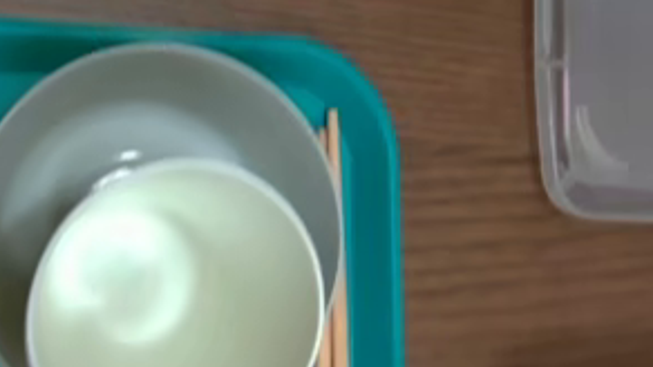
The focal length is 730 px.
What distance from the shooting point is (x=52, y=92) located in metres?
0.206

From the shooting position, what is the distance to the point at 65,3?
25.5 centimetres

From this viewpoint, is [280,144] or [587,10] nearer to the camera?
[280,144]

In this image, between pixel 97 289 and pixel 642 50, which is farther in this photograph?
pixel 642 50

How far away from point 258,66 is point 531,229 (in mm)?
153

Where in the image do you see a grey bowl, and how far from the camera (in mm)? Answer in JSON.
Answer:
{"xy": [34, 171], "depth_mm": 218}

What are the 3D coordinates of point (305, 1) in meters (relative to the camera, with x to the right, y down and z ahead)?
(-0.009, -0.075, 0.299)

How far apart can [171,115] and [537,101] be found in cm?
17.4

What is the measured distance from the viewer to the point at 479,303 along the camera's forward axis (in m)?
0.334

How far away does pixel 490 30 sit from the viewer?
0.340 m

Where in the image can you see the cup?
[175, 312]

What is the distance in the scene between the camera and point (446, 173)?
32.8 cm

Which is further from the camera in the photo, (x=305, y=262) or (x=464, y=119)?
(x=464, y=119)

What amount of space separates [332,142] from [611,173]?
4.90 inches

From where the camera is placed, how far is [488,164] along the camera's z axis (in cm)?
33.8

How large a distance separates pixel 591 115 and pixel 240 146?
16.0cm

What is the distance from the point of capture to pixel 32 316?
0.525ft

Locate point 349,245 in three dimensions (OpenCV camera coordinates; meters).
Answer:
(0.009, 0.025, 0.301)

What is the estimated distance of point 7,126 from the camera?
0.644 feet
